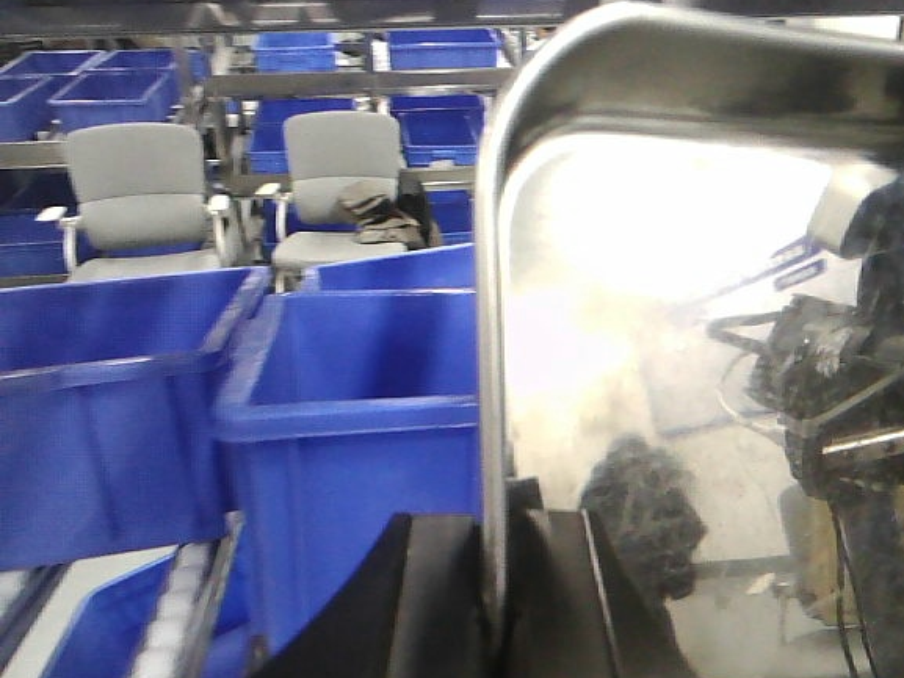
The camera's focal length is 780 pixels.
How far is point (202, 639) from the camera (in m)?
0.58
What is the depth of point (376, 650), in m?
0.08
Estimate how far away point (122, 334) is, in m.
0.89
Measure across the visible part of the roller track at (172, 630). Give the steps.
Actual span ≈ 5.1 cm
Edges: (148, 621), (209, 646)
Span in pixels = √((209 - 148)² + (646 - 621)²) = 66 px
